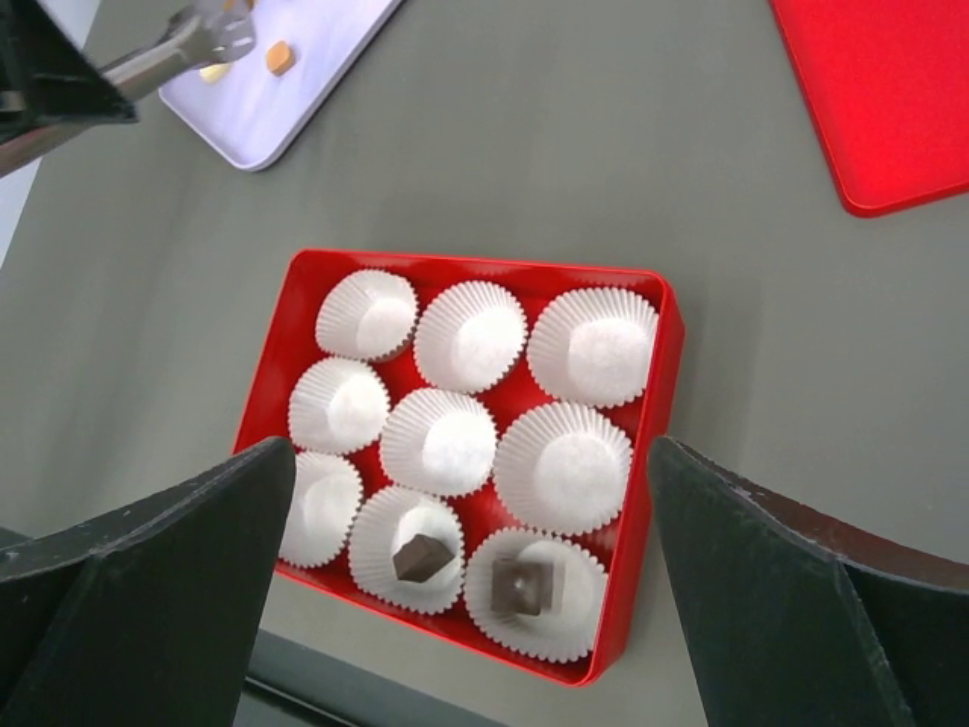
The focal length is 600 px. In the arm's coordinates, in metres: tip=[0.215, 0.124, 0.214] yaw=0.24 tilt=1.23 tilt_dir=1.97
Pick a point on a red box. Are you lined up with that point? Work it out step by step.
Red box: at (668, 356)
Where the gripper would land if lowered straight down: (613, 510)
Gap right in the image ≈ 0.035 m
Gap up in the image ≈ 0.077 m
Image right, in the arm's axes = (cos(yaw), sin(yaw)) = (cos(0.24), sin(0.24)) = (0.971, 0.238)
Image up, in the arm's axes = (-sin(yaw), cos(yaw)) = (-0.238, 0.971)
Move = gap right × image right + gap up × image up = 0.035 × (0.971, 0.238) + 0.077 × (-0.238, 0.971) = (0.016, 0.083) m
Target = tip + move = (0.215, 0.124) + (0.016, 0.083) = (0.231, 0.207) m
Length of the move = √(0.016² + 0.083²) = 0.085 m
Lined up (within 0.02 m)? 0.085 ≥ 0.02, so no
